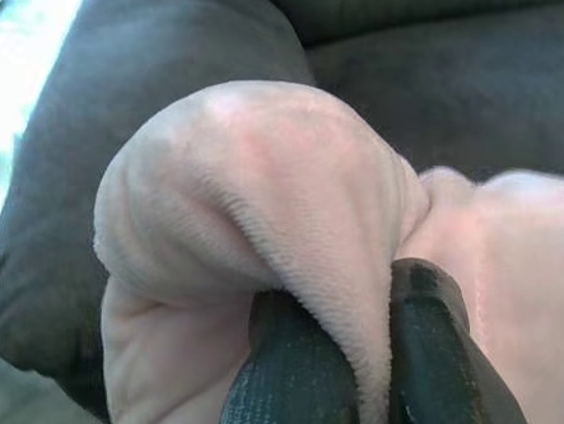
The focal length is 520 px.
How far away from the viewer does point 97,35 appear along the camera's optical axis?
1.661 ft

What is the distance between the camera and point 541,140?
19.53 inches

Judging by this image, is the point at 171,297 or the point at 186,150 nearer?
the point at 186,150

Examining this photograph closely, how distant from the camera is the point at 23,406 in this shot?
89.4 centimetres

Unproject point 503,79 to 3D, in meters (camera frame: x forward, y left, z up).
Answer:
(0.574, -0.250, 0.149)

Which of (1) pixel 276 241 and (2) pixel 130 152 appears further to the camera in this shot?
(2) pixel 130 152

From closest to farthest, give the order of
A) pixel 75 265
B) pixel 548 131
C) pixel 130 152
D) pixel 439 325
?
pixel 439 325 → pixel 130 152 → pixel 75 265 → pixel 548 131

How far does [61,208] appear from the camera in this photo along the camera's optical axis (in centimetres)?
32.2

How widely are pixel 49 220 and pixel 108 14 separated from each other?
30.7 cm

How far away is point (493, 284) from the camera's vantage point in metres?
0.107

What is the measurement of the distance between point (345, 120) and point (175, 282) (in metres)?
0.044

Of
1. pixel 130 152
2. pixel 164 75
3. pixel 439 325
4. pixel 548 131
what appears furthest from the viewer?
pixel 548 131

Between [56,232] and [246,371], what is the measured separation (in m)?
0.280

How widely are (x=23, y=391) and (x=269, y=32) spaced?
29.53 inches

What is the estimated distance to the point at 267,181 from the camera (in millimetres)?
69

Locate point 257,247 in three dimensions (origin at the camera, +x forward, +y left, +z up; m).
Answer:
(0.069, 0.003, -0.005)

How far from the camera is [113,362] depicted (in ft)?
0.398

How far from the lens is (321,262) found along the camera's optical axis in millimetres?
64

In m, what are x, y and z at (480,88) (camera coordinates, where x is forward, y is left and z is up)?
(0.565, -0.220, 0.137)

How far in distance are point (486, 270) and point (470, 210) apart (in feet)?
0.054

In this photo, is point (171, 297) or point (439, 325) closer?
point (439, 325)

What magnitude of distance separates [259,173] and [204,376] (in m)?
0.061

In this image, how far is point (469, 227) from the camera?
114 millimetres
